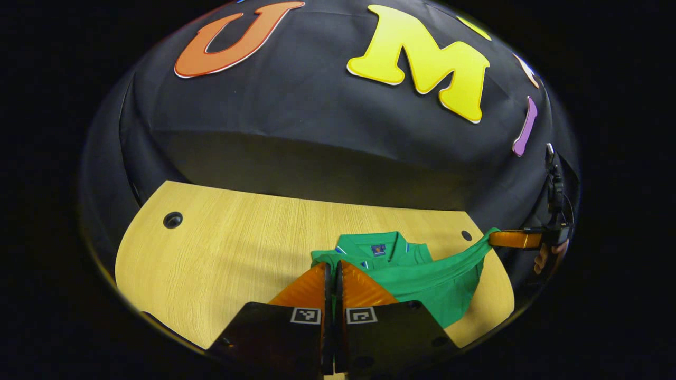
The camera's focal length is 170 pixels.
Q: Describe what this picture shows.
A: A wide-angle view shows a green collared garment on a light wooden table, with orange-tipped grippers near it and colourful letters on a black backdrop behind.
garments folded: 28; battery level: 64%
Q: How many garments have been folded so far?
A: 28 garments have been folded so far.
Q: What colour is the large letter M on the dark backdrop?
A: The letter M is yellow.
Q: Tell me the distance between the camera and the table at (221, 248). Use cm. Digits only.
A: 22.4
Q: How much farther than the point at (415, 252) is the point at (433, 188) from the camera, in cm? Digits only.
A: 9.1
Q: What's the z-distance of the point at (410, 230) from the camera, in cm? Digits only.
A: 39.1
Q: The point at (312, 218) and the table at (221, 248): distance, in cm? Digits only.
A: 19.8
